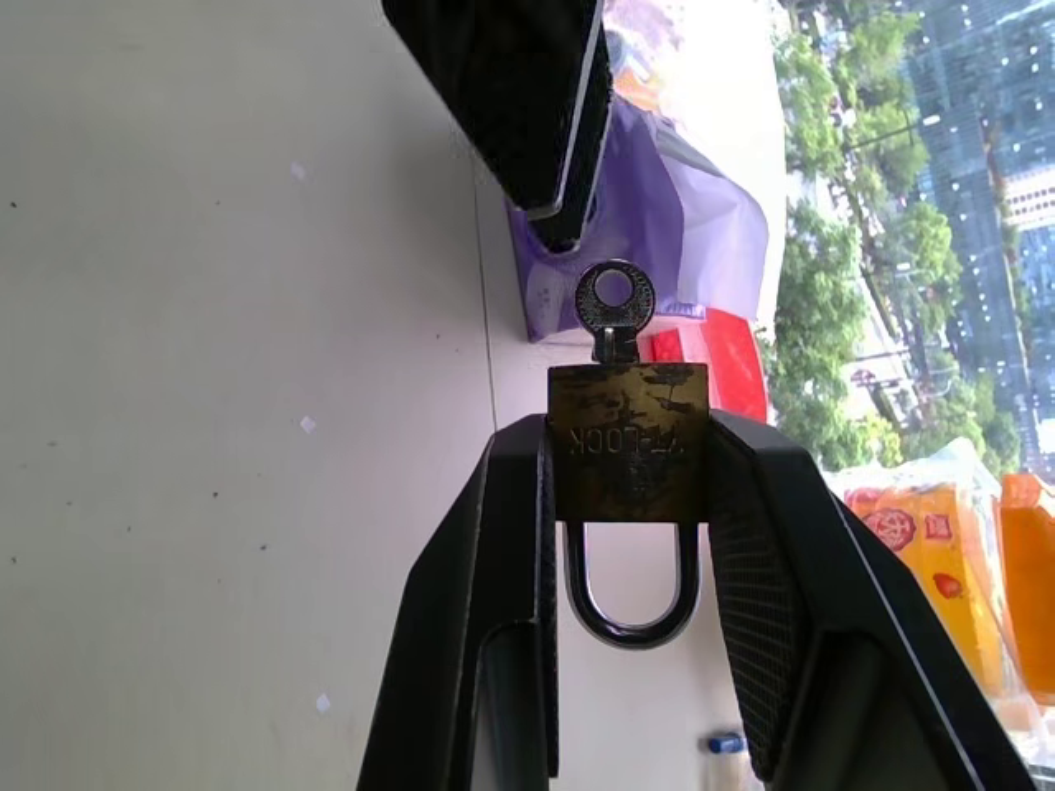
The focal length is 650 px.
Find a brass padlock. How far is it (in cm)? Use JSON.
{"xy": [628, 419], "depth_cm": 9.6}
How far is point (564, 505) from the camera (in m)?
0.095
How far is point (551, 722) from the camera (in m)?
0.066
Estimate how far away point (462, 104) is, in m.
0.100
